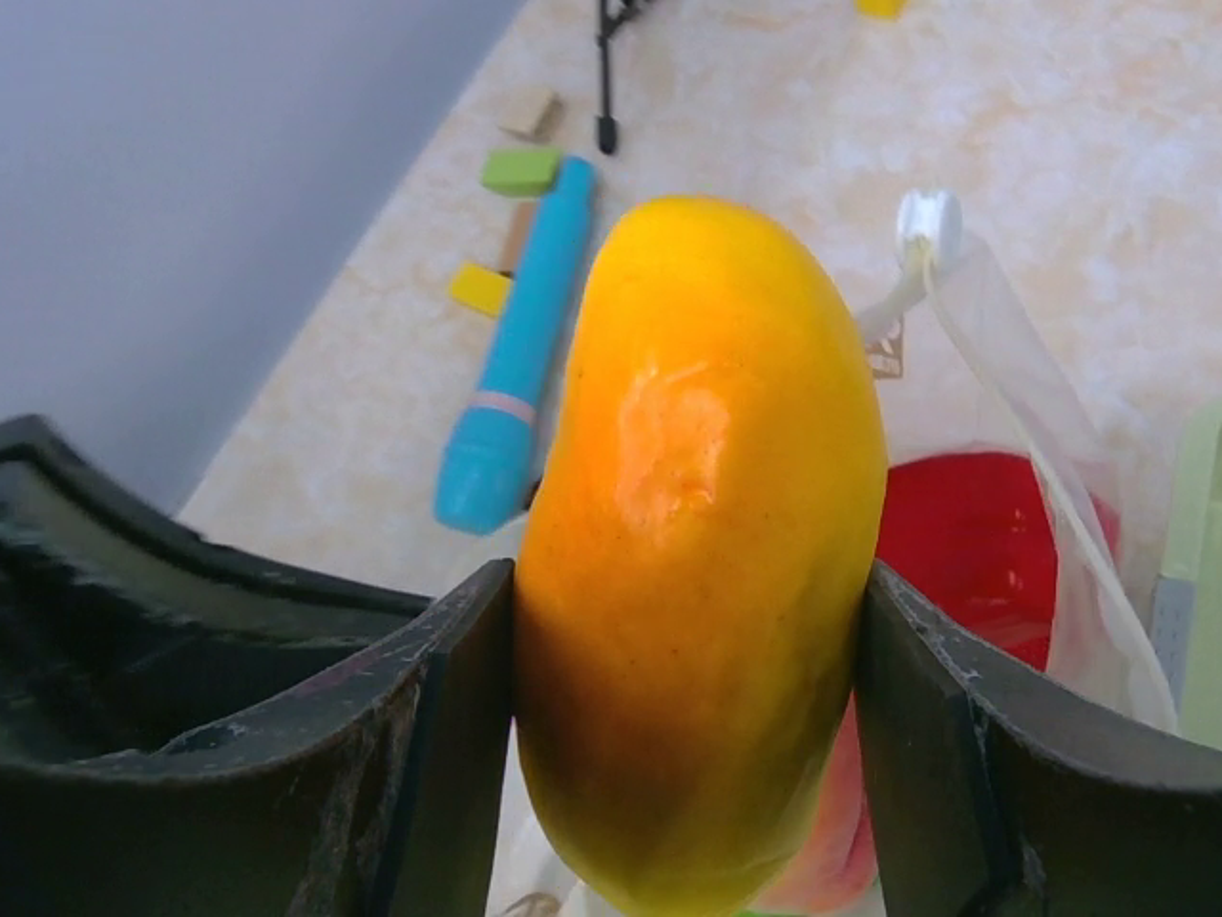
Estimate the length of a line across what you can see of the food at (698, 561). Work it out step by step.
True size ~ 5.3 cm
Edges: (528, 531), (862, 591)
Size in pixels = sqrt((862 - 528)**2 + (591 - 531)**2) = 339 px
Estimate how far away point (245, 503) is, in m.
0.523
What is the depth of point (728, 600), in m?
0.116
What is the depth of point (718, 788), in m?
0.122
